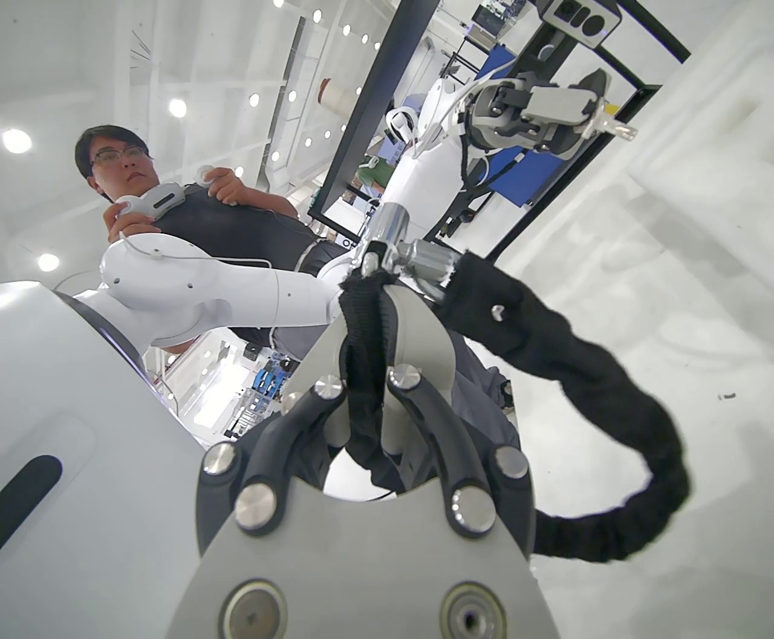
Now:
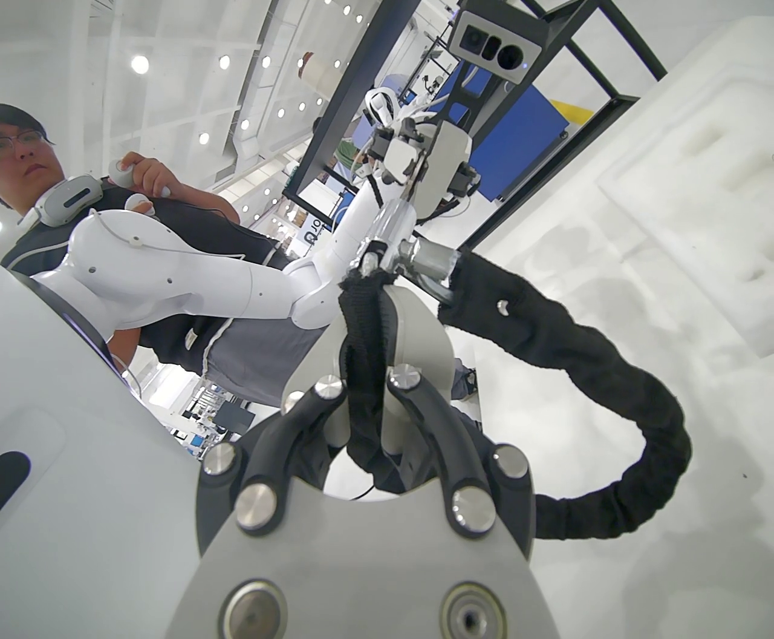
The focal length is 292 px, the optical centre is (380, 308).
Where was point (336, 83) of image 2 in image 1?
[353, 104]
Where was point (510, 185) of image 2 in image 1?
[539, 188]
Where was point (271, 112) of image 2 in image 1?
[299, 142]
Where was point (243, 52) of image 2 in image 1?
[270, 89]
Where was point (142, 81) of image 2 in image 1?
[181, 124]
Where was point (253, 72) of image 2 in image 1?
[280, 106]
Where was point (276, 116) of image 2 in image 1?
[303, 145]
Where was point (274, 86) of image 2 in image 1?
[301, 118]
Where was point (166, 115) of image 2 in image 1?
[204, 153]
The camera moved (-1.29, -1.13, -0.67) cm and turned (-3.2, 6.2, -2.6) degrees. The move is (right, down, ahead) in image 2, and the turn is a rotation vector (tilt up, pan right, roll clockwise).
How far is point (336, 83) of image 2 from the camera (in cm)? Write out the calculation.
In image 1: (353, 104)
Lens distortion: too large to triangulate
Depth by eye ~ 67.6 cm
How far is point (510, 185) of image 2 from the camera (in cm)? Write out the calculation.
In image 1: (539, 188)
Lens distortion: small
Corrected for the turn = (539, 188) rotated by (3.2, -6.2, 2.6) degrees = (509, 182)
Shift in y = 182 - 185 = -3 px, too small to triangulate
Depth by eye ~ 157.7 cm
